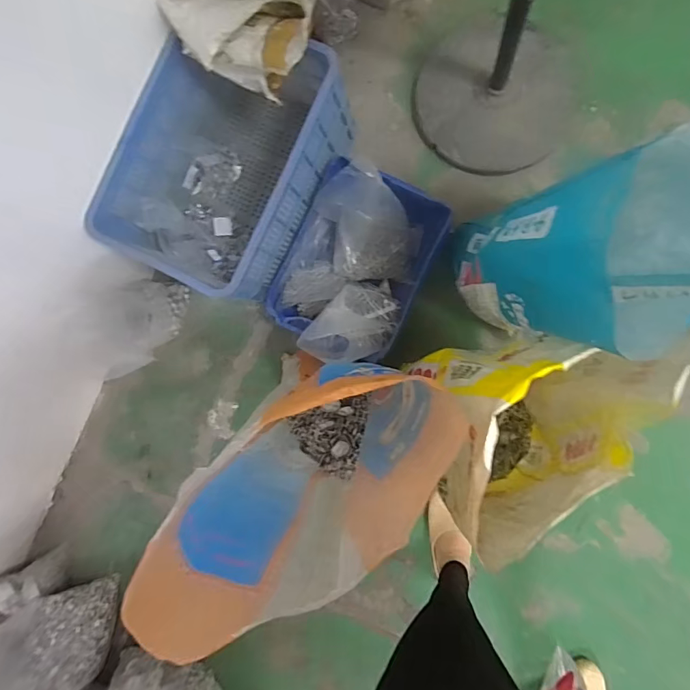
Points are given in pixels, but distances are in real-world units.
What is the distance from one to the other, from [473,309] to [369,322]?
8.99 inches

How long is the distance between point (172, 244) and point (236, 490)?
571 mm

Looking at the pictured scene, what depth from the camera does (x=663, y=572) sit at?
101.5 centimetres

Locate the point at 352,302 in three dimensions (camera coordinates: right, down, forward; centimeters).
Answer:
(1.9, -9.7, 99.8)

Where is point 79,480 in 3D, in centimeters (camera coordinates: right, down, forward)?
(-68.5, 34.5, 123.5)

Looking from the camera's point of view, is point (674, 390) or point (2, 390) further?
point (2, 390)

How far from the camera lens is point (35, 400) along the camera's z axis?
1.045m

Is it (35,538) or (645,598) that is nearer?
(645,598)

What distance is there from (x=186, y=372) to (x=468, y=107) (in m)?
0.942

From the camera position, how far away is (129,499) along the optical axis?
121.2 cm

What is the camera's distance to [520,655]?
1.060 m

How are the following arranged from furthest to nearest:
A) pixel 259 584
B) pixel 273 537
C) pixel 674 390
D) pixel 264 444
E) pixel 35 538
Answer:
pixel 35 538 → pixel 264 444 → pixel 273 537 → pixel 259 584 → pixel 674 390

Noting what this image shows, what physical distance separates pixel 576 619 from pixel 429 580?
0.348 metres

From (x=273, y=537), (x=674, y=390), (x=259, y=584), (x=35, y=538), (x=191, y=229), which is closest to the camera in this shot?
(x=674, y=390)

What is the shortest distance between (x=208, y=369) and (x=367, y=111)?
0.783 metres

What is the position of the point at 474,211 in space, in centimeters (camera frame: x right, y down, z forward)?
(31.6, -32.7, 105.1)

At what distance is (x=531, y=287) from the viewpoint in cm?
62.8

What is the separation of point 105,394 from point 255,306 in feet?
1.430

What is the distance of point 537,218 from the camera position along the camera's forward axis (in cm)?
60.5

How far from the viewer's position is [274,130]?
114.6cm

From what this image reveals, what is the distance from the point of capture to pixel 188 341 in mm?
1145

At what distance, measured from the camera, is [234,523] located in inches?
25.85

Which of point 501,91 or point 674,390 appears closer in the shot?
point 674,390
